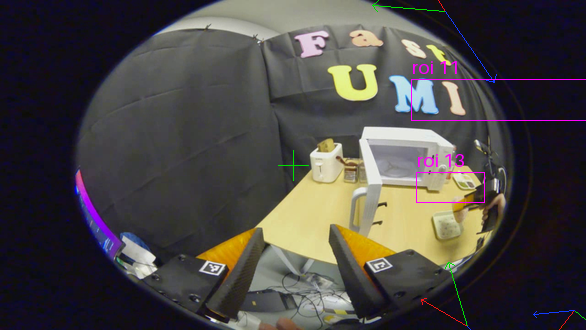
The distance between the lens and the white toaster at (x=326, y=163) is 0.726 m.
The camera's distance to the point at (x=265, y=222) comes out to 0.542 m.
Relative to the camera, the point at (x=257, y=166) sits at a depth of 0.978 m.
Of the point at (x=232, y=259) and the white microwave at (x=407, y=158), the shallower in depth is the point at (x=232, y=259).
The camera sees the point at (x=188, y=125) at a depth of 0.548 m.
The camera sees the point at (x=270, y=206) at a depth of 1.101 m.
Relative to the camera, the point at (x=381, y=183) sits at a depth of 0.257 m.
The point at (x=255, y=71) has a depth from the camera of 0.878 m.
